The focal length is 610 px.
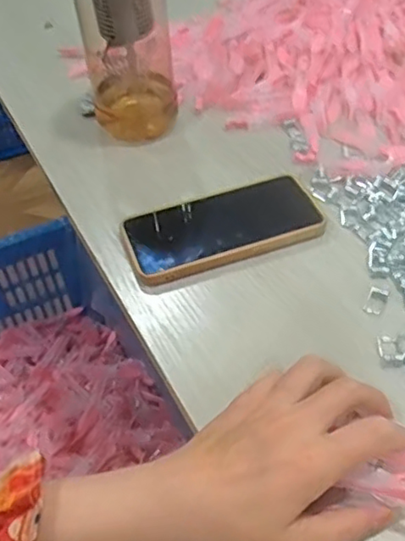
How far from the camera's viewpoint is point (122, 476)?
0.33m

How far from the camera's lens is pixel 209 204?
1.725 ft

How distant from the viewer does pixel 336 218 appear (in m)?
0.50

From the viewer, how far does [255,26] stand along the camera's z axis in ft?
2.36

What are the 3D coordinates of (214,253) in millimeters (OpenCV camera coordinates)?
(10, -14, 478)

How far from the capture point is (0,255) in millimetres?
1022

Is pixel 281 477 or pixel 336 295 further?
pixel 336 295

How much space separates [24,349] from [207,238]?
2.148 feet

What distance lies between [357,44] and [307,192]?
25.1 cm

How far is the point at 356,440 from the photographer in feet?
1.02

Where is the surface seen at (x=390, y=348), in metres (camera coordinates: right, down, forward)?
(0.127, 0.053, 0.413)

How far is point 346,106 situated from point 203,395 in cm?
35.1

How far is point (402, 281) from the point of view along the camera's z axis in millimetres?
453

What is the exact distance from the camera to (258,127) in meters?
0.61

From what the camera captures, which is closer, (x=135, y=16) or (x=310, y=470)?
(x=310, y=470)

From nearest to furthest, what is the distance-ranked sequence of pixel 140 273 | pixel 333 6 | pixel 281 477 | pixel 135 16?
pixel 281 477, pixel 140 273, pixel 135 16, pixel 333 6

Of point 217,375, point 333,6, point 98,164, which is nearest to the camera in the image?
point 217,375

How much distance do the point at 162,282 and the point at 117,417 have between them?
1.260 feet

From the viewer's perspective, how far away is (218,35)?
720mm

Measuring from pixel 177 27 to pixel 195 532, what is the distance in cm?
60.9

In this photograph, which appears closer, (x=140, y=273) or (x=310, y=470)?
(x=310, y=470)

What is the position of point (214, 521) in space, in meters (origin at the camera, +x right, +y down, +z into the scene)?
(0.006, 0.124, 0.305)
